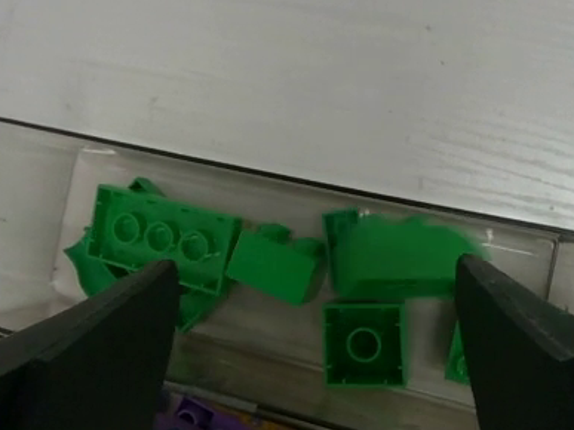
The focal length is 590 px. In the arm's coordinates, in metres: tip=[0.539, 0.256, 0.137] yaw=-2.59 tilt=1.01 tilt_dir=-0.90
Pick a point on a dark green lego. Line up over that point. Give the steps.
Dark green lego: pixel (365, 334)
Where the gripper would land: (359, 270)
Error right in the image ≈ 0.001 m
Error up in the image ≈ -0.025 m
Image right, in the arm's axes = (cos(yaw), sin(yaw)) = (cos(-2.59), sin(-2.59)) = (-0.852, -0.524)
Image up, in the arm's axes = (-sin(yaw), cos(yaw)) = (0.524, -0.852)
Move = error right * image right + error up * image up = 0.001 * (-0.852, -0.524) + (-0.025) * (0.524, -0.852) = (-0.014, 0.021) m
New position = tip + move = (0.539, 0.256) + (-0.014, 0.021) = (0.525, 0.277) m
Distance to move = sqrt((-0.014)^2 + 0.021^2) = 0.025 m
Already lined up (within 0.02 m)? 0.025 >= 0.02, so no
